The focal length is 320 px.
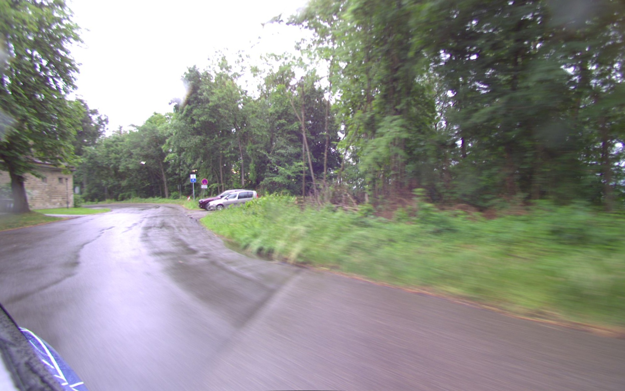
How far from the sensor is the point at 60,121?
1992 cm

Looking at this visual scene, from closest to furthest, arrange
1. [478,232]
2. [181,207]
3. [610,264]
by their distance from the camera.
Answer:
[610,264], [478,232], [181,207]

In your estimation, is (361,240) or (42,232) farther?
(42,232)

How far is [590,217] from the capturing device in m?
6.16

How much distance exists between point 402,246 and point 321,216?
358 cm

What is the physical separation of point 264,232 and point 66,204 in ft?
133

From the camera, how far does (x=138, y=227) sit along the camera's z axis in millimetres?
16996

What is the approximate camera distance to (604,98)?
7.52m

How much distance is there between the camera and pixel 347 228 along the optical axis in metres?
8.59

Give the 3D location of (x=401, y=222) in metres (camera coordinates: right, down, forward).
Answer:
(2.99, 0.86, 10.31)

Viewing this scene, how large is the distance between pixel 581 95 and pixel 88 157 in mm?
71215

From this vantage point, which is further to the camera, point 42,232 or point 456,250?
point 42,232

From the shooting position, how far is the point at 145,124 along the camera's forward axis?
2725 inches

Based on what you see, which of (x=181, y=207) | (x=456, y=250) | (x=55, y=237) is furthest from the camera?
(x=181, y=207)

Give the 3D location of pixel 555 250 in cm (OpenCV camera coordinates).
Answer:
(406, 90, 533)

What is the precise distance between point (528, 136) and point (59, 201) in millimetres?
45719

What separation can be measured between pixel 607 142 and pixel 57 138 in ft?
87.7

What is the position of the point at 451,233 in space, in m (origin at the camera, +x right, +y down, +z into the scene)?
(3.13, 0.83, 7.07)

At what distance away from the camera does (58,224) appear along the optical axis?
20.6 m

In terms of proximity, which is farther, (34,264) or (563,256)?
(34,264)

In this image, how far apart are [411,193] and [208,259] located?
25572 millimetres

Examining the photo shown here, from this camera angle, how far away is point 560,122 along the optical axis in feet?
31.0

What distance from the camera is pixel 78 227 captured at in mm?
17278
